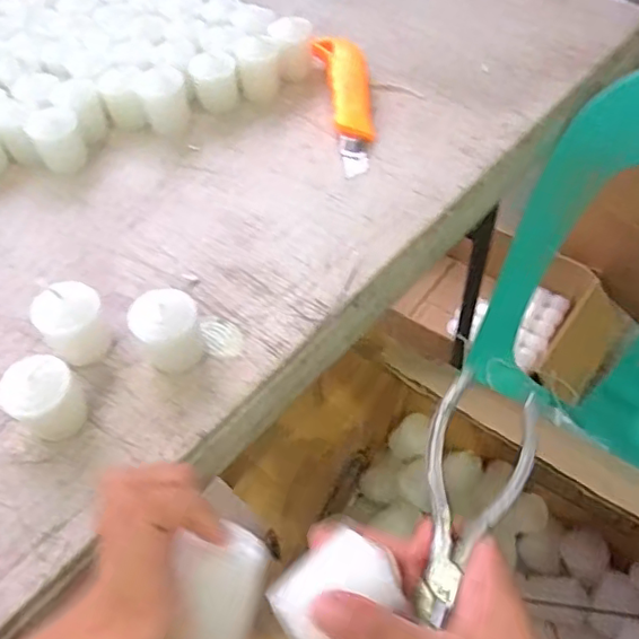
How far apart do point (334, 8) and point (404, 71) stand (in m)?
0.131

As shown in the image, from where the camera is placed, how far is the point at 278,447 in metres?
0.468

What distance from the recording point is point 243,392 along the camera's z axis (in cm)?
38.3

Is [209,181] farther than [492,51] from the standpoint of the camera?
No

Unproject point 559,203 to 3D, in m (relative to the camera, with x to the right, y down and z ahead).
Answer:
(0.232, -0.112, 0.606)

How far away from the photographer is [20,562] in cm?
32.5

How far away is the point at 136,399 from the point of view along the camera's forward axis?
1.251ft

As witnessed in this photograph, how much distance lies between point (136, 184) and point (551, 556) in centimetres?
48.8

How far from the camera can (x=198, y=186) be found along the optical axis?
0.497 m

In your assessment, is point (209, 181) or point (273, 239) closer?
point (273, 239)

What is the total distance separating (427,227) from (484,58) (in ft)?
0.732

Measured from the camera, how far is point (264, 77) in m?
0.541

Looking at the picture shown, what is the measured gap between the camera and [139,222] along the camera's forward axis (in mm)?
472

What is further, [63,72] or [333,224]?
[63,72]

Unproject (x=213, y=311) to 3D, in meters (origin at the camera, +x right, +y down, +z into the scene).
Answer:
(-0.070, -0.006, 0.418)

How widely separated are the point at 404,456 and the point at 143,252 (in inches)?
11.92

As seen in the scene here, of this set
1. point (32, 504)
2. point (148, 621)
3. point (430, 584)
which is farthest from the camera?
point (32, 504)

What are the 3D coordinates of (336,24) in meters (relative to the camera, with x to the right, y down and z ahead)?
(0.017, -0.293, 0.622)

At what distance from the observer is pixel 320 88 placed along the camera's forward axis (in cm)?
56.0

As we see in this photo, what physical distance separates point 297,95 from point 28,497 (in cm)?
39.3

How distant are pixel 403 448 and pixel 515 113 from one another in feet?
1.028

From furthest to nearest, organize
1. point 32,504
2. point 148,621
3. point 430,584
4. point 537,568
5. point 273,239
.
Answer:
point 537,568
point 273,239
point 32,504
point 430,584
point 148,621

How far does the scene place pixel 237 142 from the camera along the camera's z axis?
53.0cm
